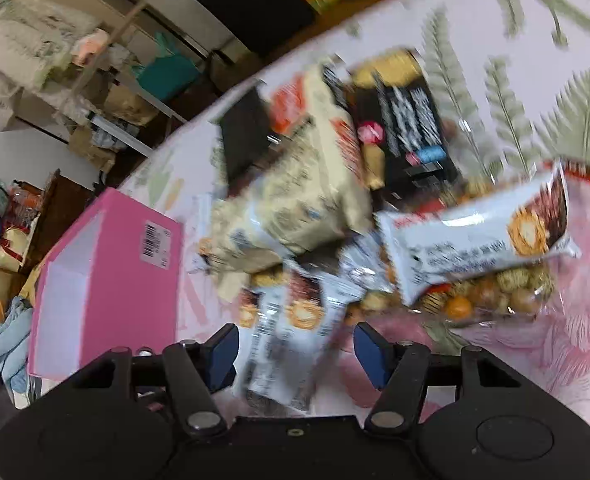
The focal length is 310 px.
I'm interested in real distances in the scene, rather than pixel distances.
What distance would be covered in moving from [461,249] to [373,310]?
0.218 ft

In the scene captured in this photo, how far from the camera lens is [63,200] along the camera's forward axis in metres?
1.089

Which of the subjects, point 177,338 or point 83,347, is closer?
point 83,347

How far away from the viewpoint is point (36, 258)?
0.910 meters

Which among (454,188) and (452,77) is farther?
(452,77)

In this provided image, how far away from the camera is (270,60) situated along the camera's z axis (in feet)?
4.282

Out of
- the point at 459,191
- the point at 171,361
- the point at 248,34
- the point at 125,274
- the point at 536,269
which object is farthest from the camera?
the point at 248,34

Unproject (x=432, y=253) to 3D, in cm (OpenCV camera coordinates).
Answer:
(6.2, 0.6, 13.1)

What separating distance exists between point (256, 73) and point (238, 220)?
1.370m

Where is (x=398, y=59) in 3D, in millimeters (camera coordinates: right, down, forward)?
(74, -132, 189)

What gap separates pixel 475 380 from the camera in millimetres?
65

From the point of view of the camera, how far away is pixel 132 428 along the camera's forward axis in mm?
47

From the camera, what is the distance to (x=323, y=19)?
4.032 feet

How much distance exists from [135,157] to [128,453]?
6.407 ft

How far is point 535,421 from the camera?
1.67 inches

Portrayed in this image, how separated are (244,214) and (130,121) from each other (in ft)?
5.157

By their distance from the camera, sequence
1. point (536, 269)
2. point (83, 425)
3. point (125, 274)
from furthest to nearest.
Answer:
point (125, 274), point (536, 269), point (83, 425)

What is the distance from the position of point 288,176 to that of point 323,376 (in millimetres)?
132

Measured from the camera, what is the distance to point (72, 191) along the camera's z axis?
3.741 feet

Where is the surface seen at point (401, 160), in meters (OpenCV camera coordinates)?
(0.061, -0.046, 0.168)

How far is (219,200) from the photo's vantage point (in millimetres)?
232

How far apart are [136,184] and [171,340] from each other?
345mm

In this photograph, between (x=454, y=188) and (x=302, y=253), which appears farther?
(x=302, y=253)
